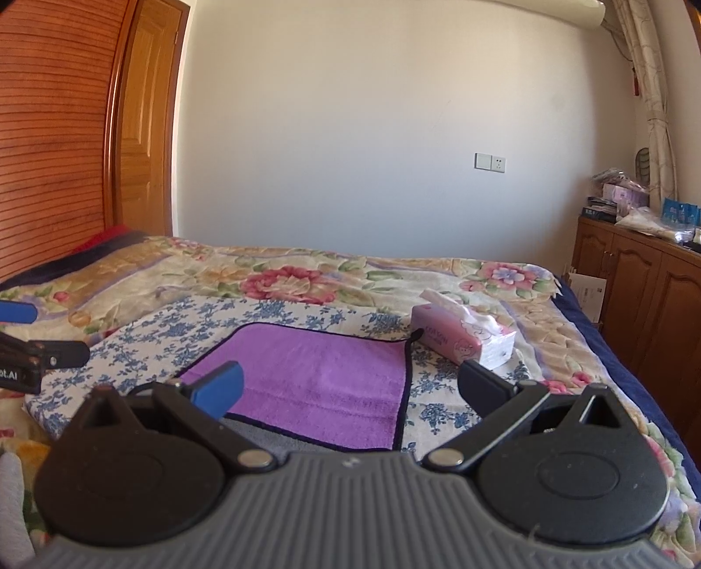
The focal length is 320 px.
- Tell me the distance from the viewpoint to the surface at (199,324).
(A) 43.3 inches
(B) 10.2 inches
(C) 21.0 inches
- (C) 21.0 inches
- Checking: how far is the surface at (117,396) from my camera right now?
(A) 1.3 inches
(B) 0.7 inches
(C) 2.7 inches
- (C) 2.7 inches
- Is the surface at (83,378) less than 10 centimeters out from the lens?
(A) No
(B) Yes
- (A) No
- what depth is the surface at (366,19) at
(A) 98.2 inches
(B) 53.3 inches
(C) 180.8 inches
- (B) 53.3 inches
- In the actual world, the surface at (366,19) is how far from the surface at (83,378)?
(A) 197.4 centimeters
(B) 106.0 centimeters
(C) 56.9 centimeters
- (A) 197.4 centimeters
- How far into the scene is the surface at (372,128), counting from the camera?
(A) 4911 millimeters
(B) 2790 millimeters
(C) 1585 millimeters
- (C) 1585 millimeters
